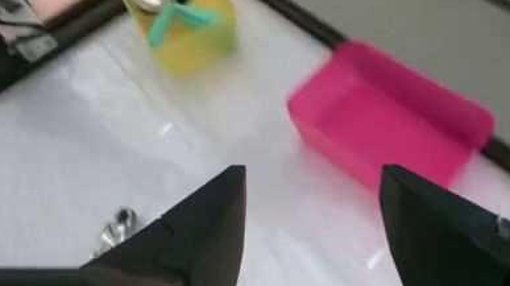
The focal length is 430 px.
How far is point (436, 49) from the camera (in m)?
1.647
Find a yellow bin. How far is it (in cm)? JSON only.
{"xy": [191, 48], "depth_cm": 56.4}
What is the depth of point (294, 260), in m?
0.434
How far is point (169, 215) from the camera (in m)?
0.076
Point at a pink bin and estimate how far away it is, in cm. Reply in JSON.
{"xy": [378, 117], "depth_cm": 51.2}
